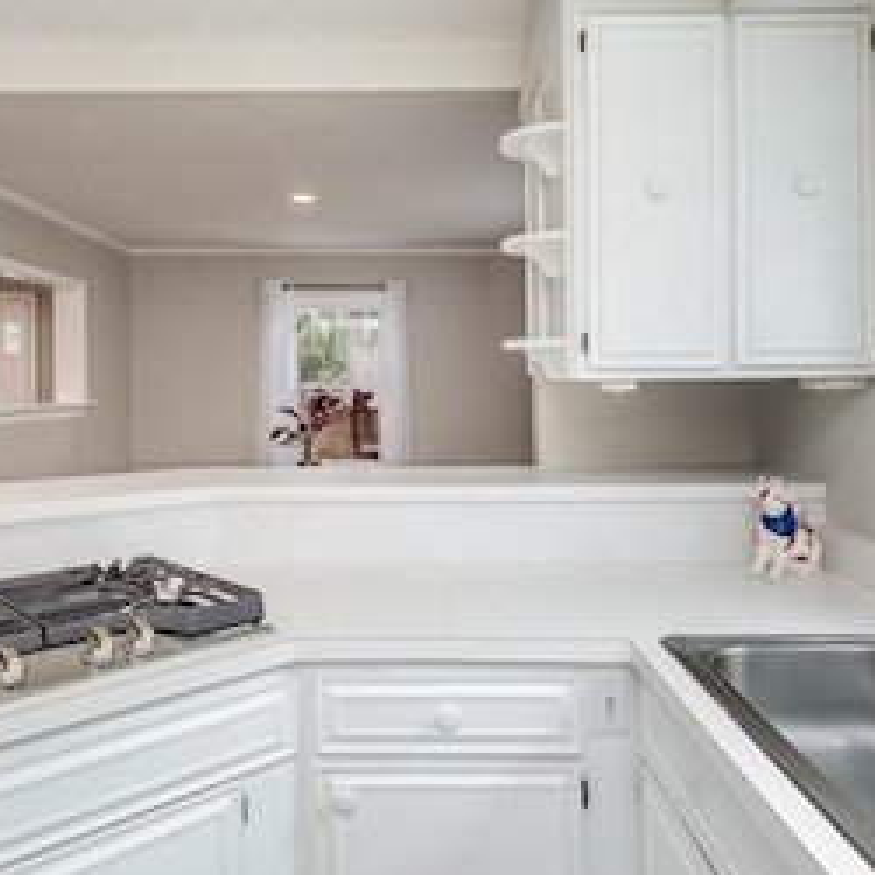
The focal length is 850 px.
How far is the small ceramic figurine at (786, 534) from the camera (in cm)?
189.9
